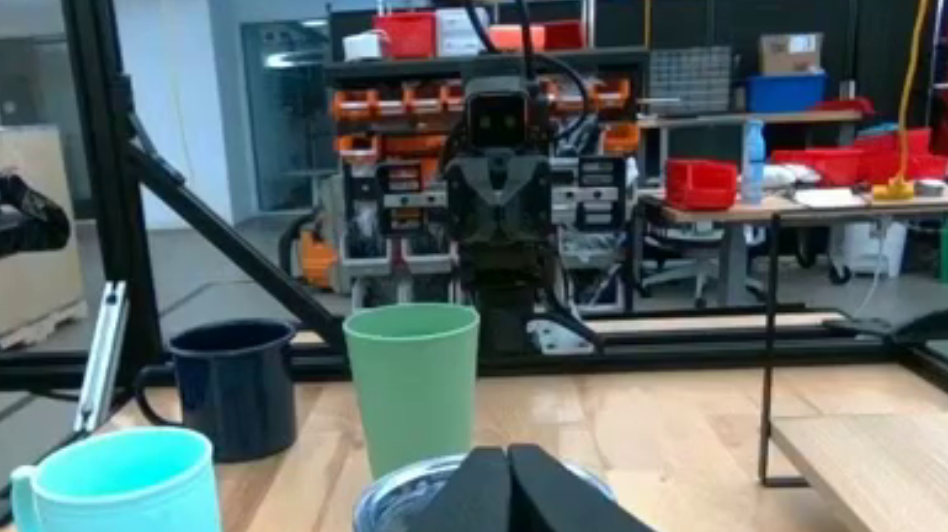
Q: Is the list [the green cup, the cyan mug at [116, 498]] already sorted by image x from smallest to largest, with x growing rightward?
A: no
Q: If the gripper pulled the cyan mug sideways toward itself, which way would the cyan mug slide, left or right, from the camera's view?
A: right
